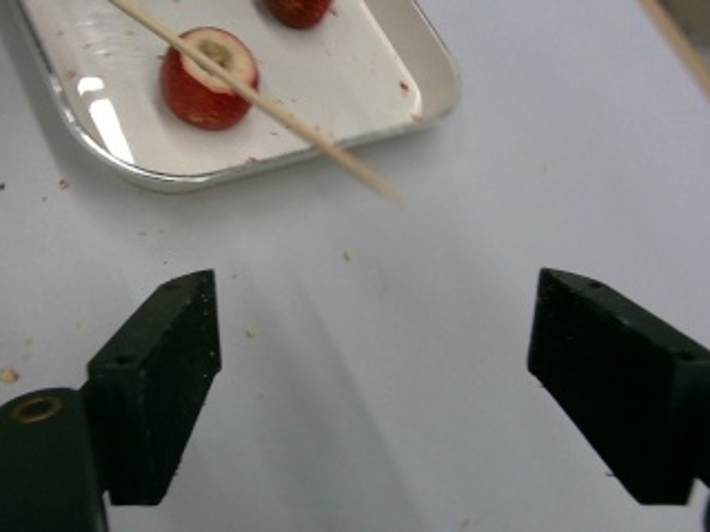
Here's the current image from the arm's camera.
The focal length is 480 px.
How far is pixel [664, 27] from me, looking through this camera? Answer in cm. Tell me briefly.
The photo places pixel [664, 27] at a depth of 35.7 cm.
Please tell me the depth of pixel [25, 411] as seen from the camera. Answer in cm. Answer in a sentence.
As far as I can tell, pixel [25, 411] is 5.9 cm from the camera.
How far is pixel [458, 60] from where the picture was taken? Answer in cm. Tell me briefly.
The photo places pixel [458, 60] at a depth of 23.8 cm.
Now determine: pixel [318, 484] or pixel [671, 482], which is farther from the camera? Answer in a sentence.
Of the two, pixel [318, 484] and pixel [671, 482], the farther is pixel [318, 484].
How far away from the viewer does pixel [637, 162] sit? Answer in cm. Tell me briefly.
The camera depth at pixel [637, 162] is 27.0 cm.
Range to pixel [684, 205]? Answer in cm. Answer in a sentence.
Seen from the camera, pixel [684, 205] lies at a depth of 27.3 cm.
